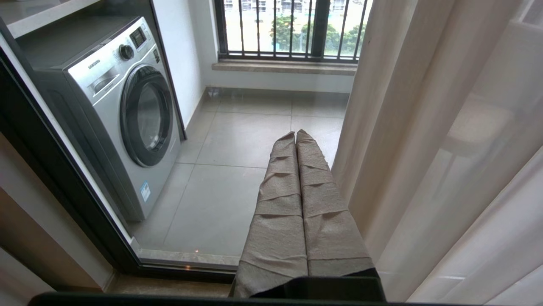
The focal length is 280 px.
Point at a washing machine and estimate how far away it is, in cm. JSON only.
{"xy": [93, 54], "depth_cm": 91.7}
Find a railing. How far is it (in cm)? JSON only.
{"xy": [263, 34], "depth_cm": 185.1}
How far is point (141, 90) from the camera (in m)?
1.144
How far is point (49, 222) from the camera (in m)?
0.807
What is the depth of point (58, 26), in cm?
104.0
